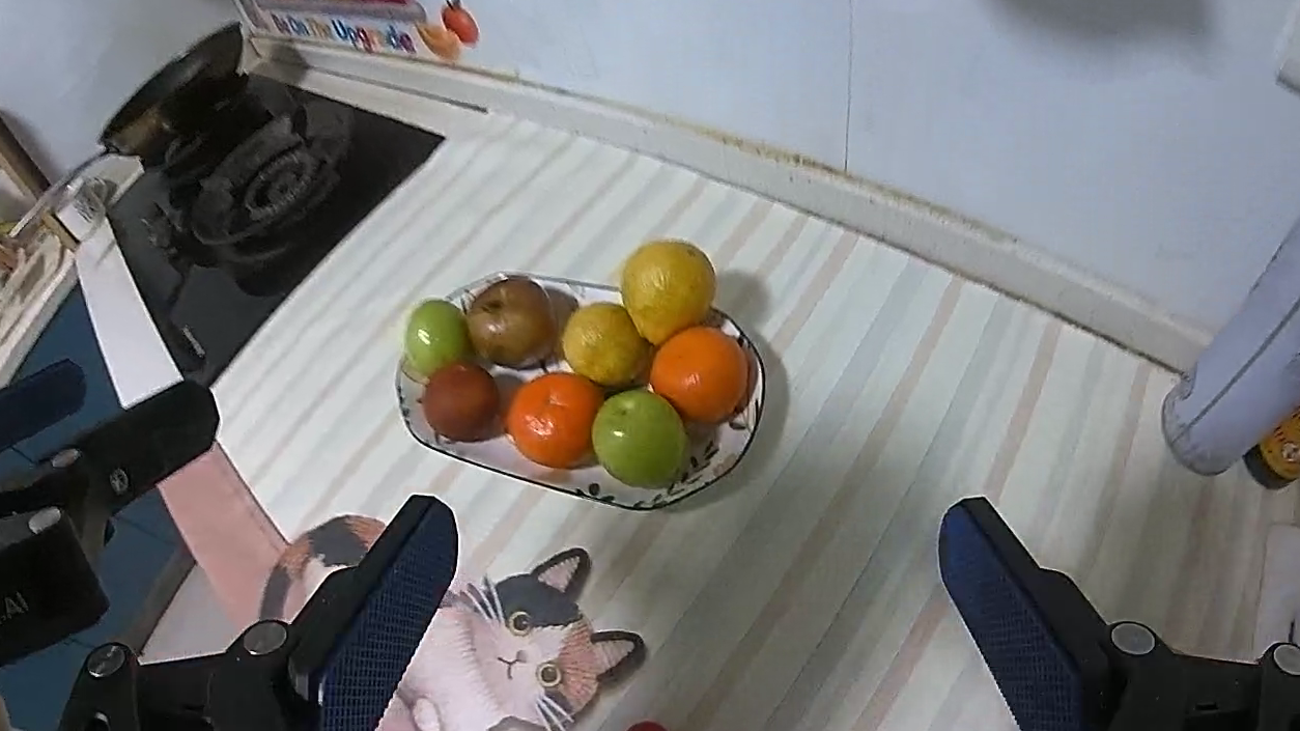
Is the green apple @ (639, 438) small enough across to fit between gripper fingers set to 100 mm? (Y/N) Y
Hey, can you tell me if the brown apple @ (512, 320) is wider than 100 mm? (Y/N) N
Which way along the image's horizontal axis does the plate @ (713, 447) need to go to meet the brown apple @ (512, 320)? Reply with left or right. left
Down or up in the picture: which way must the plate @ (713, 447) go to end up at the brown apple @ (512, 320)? up
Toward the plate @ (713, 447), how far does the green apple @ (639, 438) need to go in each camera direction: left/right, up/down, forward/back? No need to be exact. right 44 mm, then down 13 mm, then forward 42 mm
